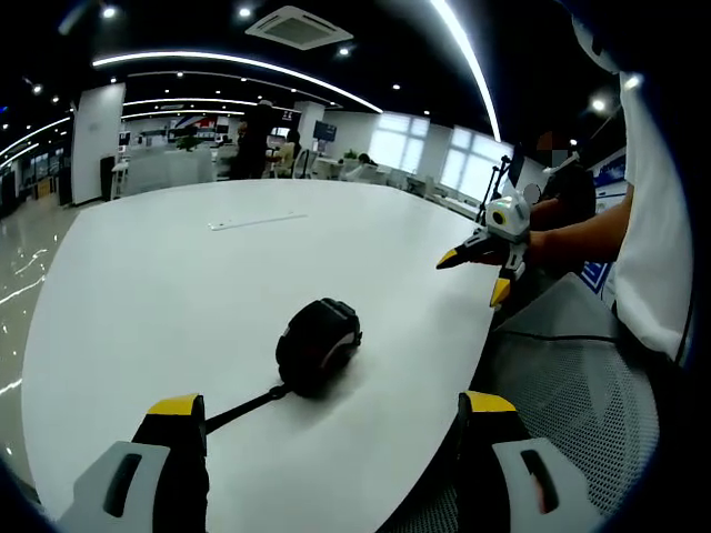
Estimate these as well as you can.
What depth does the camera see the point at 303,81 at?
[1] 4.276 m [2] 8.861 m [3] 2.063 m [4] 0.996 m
1
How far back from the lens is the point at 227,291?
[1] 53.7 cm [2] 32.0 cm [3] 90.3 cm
2
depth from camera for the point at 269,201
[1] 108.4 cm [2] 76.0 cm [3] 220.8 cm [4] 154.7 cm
2
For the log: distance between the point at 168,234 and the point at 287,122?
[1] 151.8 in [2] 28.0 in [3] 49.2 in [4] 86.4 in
1
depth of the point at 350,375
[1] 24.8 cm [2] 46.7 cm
1
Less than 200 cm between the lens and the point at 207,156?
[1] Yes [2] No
1
